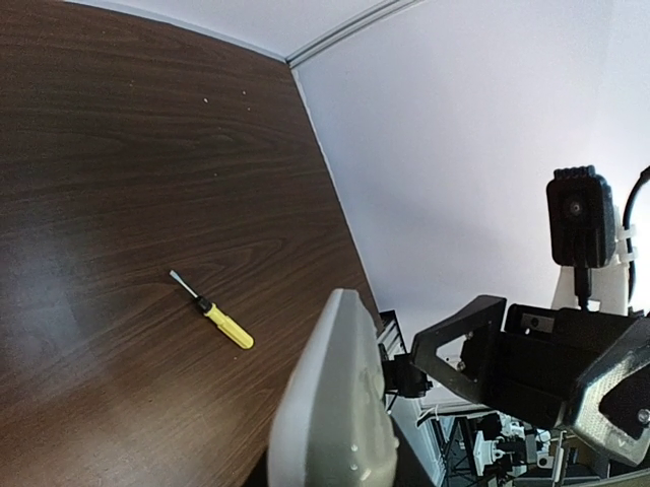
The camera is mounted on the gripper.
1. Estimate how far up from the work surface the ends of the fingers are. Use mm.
295
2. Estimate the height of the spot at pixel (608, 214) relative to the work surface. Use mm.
408
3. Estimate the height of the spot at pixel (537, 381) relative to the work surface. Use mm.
349
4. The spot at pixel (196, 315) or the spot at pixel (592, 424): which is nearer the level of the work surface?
spot at pixel (196, 315)
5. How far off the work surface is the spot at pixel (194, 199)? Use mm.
0
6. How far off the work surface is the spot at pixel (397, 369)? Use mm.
81
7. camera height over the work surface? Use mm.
354
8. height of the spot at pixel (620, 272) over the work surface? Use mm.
413
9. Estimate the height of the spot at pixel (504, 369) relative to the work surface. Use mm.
329
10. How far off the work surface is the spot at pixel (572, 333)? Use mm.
373
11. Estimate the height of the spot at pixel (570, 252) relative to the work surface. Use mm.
382
